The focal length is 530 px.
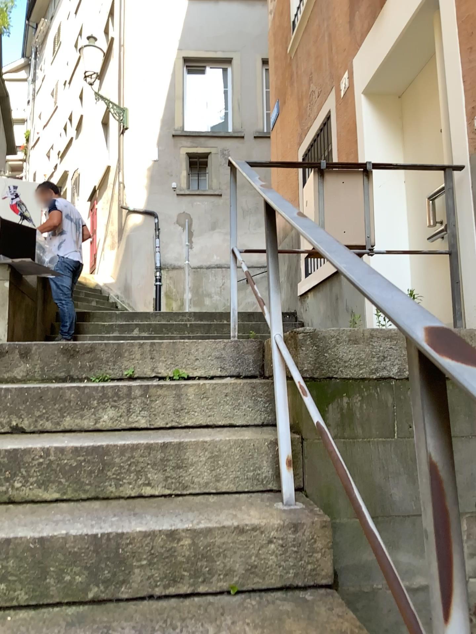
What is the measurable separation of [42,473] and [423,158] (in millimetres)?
3235

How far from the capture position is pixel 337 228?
2.63m

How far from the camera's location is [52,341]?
2.32m

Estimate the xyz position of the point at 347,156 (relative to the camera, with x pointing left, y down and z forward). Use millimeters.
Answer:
(-875, -1289, 4281)

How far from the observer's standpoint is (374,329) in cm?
178

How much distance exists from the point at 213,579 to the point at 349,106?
385 centimetres

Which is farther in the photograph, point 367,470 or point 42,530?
point 367,470

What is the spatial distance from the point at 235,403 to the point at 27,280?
2.77 meters

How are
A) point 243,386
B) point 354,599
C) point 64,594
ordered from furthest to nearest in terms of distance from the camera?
1. point 243,386
2. point 354,599
3. point 64,594

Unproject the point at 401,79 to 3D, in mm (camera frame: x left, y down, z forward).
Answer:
(-1238, -1798, 4027)

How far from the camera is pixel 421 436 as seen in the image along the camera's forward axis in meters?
0.63

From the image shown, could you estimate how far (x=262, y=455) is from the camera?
1.68 metres

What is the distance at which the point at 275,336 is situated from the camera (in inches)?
59.6

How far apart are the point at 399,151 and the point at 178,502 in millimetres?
3475

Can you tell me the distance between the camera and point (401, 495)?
1.65m

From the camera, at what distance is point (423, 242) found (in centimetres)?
368

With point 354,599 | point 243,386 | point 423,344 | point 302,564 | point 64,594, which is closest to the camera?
point 423,344

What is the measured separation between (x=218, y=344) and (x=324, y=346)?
2.52ft

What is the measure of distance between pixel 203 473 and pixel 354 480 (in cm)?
50

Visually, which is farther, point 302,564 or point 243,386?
point 243,386

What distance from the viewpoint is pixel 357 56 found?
13.5 ft

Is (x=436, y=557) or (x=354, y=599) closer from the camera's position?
(x=436, y=557)

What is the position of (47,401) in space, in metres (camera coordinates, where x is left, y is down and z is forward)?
(0.69, 0.31, 1.91)
